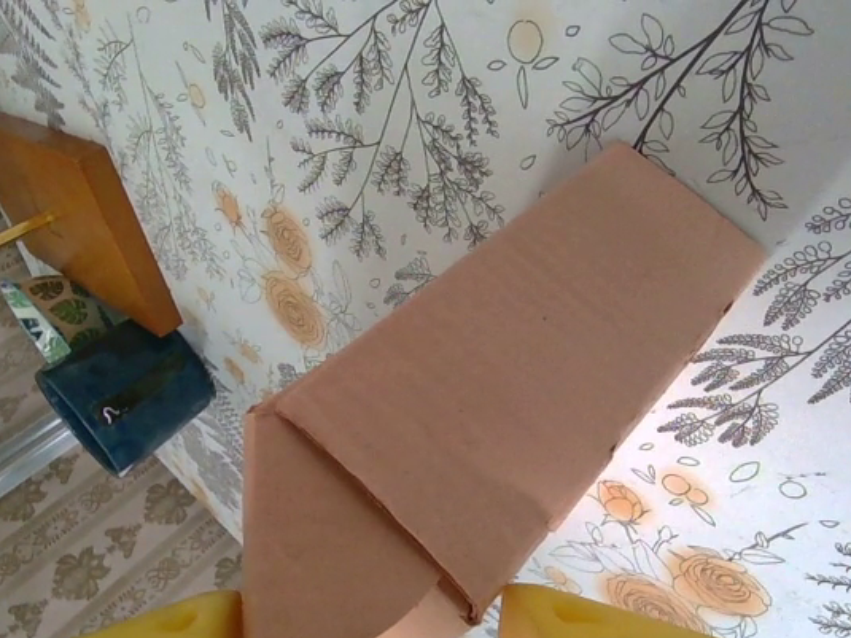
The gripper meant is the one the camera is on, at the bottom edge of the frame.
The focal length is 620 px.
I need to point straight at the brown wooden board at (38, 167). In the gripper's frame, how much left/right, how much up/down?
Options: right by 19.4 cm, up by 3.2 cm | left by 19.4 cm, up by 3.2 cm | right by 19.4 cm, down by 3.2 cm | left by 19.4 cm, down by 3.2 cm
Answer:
left by 19.4 cm, up by 3.2 cm
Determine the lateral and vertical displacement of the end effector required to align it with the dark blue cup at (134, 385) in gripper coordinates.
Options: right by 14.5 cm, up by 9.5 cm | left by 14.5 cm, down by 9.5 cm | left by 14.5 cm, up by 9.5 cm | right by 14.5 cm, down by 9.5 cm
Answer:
left by 14.5 cm, down by 9.5 cm
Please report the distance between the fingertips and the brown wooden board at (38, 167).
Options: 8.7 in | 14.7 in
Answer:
14.7 in
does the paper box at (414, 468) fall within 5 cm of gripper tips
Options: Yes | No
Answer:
Yes
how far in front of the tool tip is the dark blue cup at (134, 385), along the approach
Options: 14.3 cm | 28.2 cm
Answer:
28.2 cm
